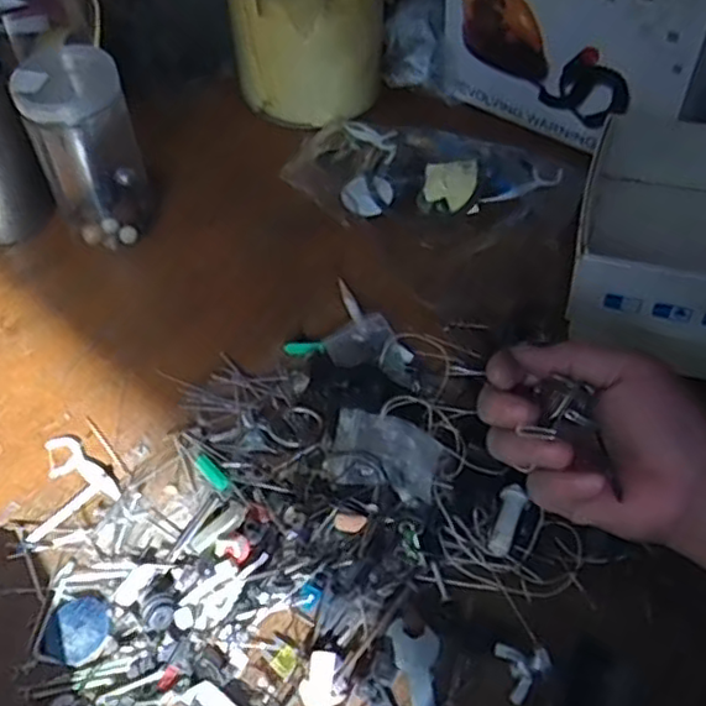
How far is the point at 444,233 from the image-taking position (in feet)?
1.71

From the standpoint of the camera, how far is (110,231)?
0.52 metres

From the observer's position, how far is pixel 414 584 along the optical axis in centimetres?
36.5

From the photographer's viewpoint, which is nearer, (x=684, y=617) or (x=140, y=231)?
(x=684, y=617)

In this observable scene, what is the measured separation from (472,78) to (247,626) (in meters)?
0.45

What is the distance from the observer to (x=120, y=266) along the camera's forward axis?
1.712 ft

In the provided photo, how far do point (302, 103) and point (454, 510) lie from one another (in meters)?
0.37

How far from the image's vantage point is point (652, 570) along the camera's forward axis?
36.8cm

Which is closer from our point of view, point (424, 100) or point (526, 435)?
point (526, 435)

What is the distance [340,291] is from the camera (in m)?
0.49

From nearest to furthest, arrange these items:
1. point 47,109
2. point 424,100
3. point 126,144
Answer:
point 47,109, point 126,144, point 424,100

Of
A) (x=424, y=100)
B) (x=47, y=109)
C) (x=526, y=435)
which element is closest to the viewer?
(x=526, y=435)

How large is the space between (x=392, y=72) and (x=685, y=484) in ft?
1.39

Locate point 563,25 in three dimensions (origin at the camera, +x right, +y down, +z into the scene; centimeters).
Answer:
(14.5, -22.6, 50.7)

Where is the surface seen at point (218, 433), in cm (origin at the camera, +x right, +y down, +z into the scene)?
(-7.6, 4.5, 42.2)

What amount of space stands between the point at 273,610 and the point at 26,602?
121 mm

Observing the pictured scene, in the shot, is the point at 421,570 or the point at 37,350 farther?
the point at 37,350

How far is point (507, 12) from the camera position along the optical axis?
537 mm

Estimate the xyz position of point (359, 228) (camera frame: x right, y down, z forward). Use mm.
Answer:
(4, -88, 518)

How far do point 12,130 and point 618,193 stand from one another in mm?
424

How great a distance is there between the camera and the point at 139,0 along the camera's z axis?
626mm

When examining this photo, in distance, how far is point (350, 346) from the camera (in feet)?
1.49

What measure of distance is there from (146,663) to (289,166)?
31.7 cm
